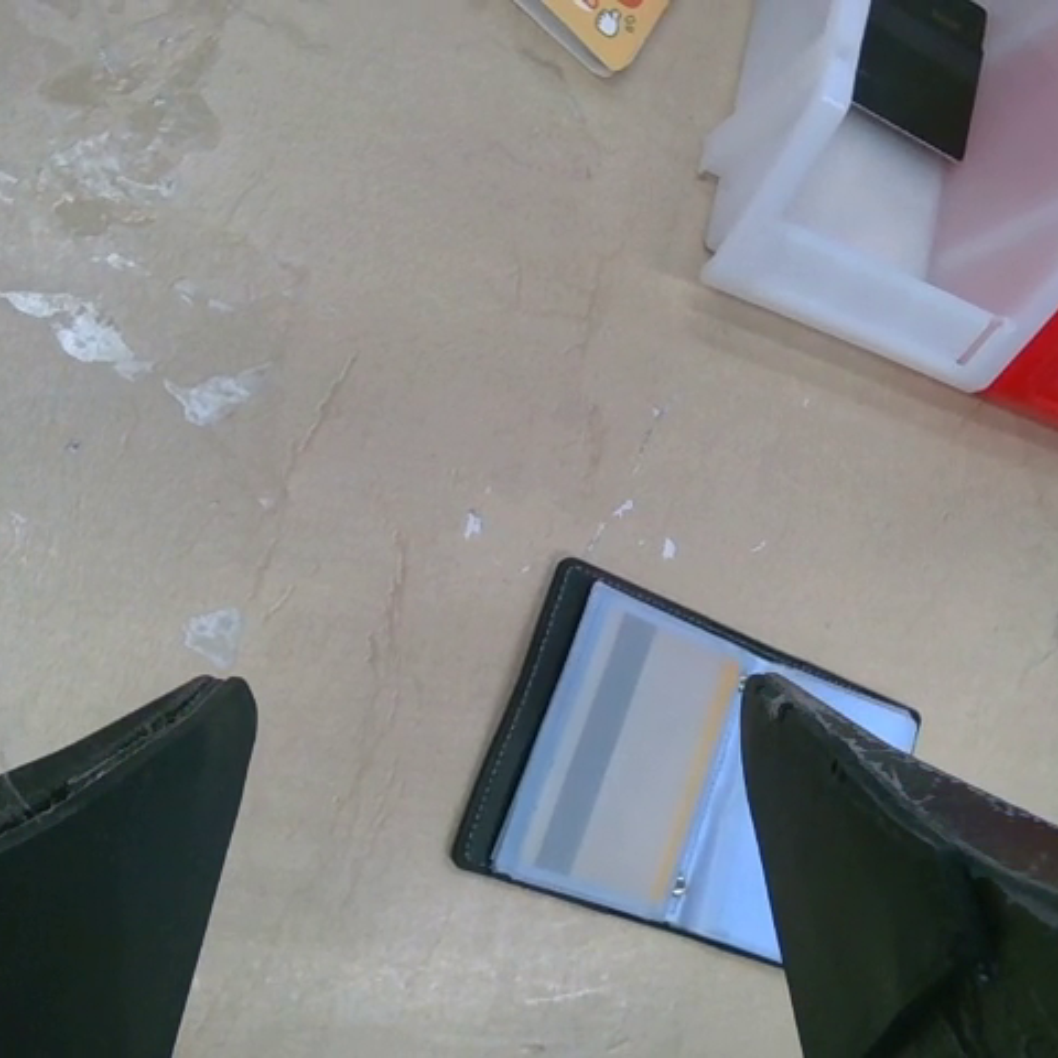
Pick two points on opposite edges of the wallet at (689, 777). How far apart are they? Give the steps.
Real span: about 10.2 cm
Opposite edges: (636, 919), (744, 635)
Apparent span = sqrt((744 - 636)^2 + (919 - 635)^2) = 304 px
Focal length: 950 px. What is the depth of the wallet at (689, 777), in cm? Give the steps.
Distance = focal length * real span / apparent span = 950 * 10.2 / 304 = 31.9 cm
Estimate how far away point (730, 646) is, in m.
0.328
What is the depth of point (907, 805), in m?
0.091
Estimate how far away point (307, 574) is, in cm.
28.5
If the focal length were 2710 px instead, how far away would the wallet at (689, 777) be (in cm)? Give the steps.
Distance = focal length * real span / apparent span = 2710 * 10.2 / 304 = 90.9 cm
